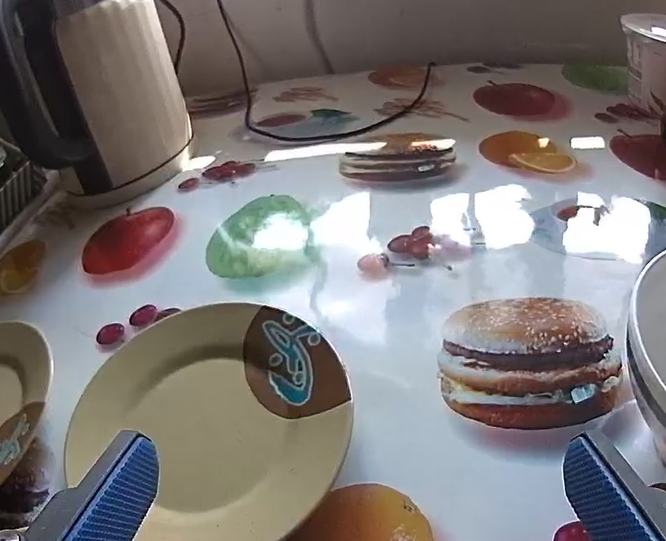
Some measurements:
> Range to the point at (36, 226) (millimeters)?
434 mm from the camera.
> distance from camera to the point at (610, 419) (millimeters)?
197 mm from the camera.
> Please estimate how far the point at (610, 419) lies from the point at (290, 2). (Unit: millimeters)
The distance is about 554 mm.
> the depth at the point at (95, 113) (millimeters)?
Looks like 372 mm.
